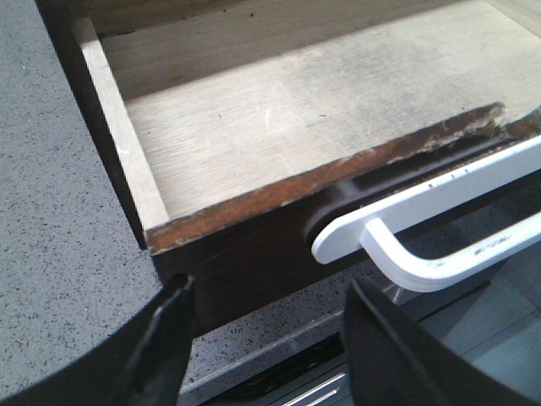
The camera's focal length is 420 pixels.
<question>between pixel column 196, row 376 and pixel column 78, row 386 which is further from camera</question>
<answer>pixel column 196, row 376</answer>
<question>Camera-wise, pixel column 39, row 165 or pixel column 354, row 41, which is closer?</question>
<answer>pixel column 354, row 41</answer>
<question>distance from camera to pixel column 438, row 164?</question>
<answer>approximately 15.8 cm</answer>
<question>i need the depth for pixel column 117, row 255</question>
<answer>approximately 33.2 cm</answer>
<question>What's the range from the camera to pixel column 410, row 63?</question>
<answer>approximately 30.0 cm</answer>
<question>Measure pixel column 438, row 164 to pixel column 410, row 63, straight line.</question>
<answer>approximately 16.7 cm</answer>
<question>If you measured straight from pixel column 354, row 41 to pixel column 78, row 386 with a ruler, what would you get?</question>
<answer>approximately 30.4 cm</answer>
